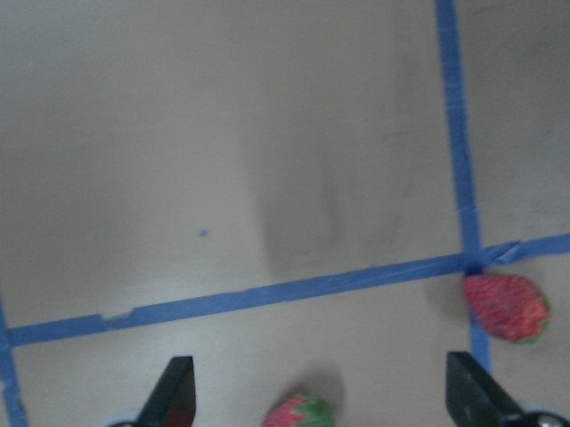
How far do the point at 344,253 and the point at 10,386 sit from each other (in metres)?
0.185

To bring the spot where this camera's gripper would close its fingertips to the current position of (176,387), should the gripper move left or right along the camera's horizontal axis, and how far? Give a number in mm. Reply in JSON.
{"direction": "left", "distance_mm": 45}

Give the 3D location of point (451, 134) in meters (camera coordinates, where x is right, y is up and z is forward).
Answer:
(0.081, 0.039, 0.202)

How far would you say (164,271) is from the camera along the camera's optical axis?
20.8 cm

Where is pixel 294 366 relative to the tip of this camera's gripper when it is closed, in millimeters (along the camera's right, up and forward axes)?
(-8, -21, 54)

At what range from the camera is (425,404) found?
0.218 m

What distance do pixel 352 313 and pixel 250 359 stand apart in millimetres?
58

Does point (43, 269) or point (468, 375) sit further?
point (43, 269)

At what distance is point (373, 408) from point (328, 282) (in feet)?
0.240

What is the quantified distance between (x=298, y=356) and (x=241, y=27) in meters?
0.166

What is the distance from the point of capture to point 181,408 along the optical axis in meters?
0.128

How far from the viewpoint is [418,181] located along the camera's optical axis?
0.672ft

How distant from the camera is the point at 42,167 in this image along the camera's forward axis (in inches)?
7.92

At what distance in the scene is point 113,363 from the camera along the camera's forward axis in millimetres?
212

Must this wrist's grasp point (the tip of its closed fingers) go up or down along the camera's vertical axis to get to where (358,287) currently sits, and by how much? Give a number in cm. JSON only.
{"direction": "up", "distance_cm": 2.1}

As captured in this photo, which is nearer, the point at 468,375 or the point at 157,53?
the point at 468,375

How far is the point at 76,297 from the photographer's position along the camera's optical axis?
0.208 m

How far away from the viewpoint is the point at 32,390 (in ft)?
0.698

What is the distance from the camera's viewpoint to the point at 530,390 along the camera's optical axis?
8.62 inches

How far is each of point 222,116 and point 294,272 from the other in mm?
85

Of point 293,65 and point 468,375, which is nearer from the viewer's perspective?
point 468,375

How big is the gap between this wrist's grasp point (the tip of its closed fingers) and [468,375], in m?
0.055

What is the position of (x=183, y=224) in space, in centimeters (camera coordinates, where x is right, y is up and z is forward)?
(-5.1, -0.5, 20.5)

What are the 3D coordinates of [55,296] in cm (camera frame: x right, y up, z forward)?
(-11.6, -4.1, 20.8)

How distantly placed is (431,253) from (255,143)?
104mm
